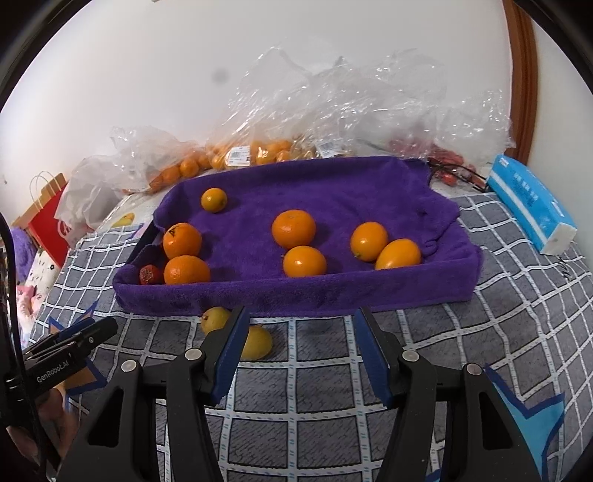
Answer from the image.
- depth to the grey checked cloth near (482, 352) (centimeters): 11.9
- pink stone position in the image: no pink stone visible
